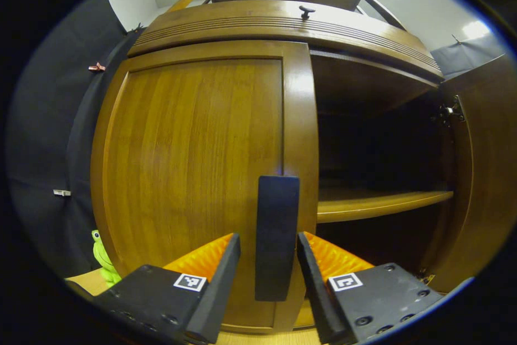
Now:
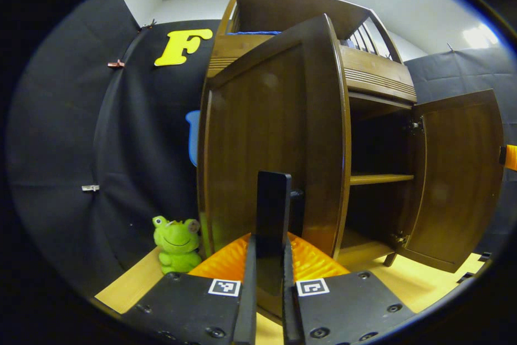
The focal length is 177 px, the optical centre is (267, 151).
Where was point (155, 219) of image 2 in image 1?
[94, 233]
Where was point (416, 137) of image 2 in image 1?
[453, 130]
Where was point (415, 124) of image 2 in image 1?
[449, 110]
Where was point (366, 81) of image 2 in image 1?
[365, 38]
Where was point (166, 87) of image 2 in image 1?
hidden
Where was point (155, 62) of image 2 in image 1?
hidden
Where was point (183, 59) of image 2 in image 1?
hidden
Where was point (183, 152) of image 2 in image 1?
hidden
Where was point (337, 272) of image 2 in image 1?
on the gripper
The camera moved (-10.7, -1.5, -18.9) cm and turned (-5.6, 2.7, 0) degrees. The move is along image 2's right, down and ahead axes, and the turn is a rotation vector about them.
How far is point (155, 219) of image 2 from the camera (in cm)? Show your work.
Match in image 1: (94, 233)
Lens distortion: too large to triangulate
Estimated depth ≈ 40.7 cm
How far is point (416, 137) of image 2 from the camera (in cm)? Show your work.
Match in image 1: (453, 130)
Lens distortion: too large to triangulate
Estimated depth ≈ 36.7 cm
